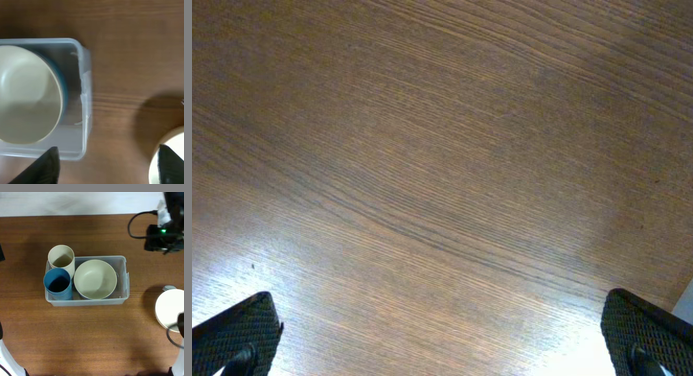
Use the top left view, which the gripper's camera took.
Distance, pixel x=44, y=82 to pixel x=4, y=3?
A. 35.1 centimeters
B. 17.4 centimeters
B
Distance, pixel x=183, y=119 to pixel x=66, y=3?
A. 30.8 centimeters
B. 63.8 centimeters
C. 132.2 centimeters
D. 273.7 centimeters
A
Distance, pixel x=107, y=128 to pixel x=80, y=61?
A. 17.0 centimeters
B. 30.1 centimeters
A
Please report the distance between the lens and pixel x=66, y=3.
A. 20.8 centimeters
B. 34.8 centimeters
B
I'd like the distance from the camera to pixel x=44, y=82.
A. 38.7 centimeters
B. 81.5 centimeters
A
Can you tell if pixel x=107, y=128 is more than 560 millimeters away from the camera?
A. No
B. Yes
A
